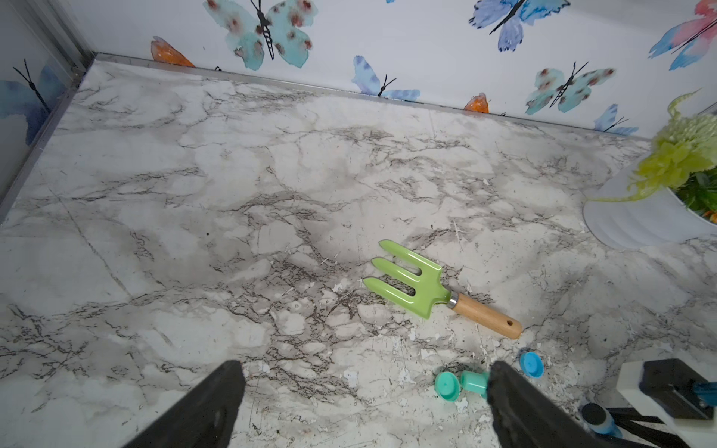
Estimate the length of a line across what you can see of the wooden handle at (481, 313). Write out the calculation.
True span ≈ 8.0 cm
Edge pixels: (457, 302), (521, 333)
Span in the image = √((521 - 457)² + (333 - 302)²) = 71 px
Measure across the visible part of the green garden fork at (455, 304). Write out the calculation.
True span ≈ 18.9 cm
Edge pixels: (371, 261), (518, 336)
Span in the image = √((518 - 371)² + (336 - 261)²) = 165 px
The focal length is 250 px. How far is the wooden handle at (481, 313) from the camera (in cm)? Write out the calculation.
Distance = focal length × true span / span in the image = 250 × 8.0 / 71 = 28.2 cm
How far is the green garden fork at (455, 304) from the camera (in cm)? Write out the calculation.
Distance = focal length × true span / span in the image = 250 × 18.9 / 165 = 28.6 cm
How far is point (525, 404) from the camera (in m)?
0.069
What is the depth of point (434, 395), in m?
0.274
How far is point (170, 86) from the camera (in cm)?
36.4
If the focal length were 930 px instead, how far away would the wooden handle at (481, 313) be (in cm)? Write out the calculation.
Distance = focal length × true span / span in the image = 930 × 8.0 / 71 = 104.8 cm
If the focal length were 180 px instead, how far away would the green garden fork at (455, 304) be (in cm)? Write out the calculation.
Distance = focal length × true span / span in the image = 180 × 18.9 / 165 = 20.6 cm
